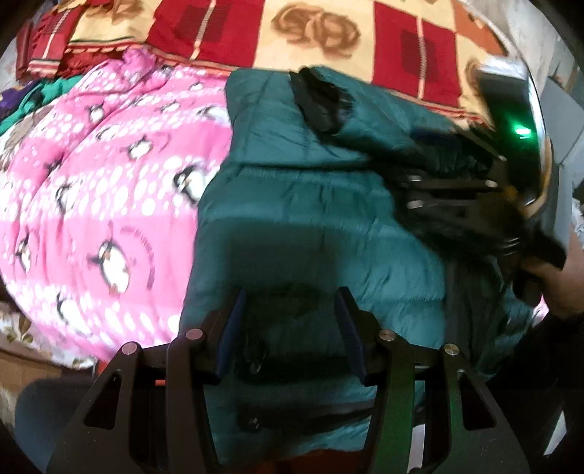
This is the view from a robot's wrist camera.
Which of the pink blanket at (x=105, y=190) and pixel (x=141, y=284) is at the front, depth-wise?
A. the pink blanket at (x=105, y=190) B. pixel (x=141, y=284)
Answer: B
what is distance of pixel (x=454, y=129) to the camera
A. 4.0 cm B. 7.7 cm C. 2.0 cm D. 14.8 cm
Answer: D
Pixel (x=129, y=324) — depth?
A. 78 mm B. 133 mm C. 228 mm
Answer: B
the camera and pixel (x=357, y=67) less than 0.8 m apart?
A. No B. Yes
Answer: B
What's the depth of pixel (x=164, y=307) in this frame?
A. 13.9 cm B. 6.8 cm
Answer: A
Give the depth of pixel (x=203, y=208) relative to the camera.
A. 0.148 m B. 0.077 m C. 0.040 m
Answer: A
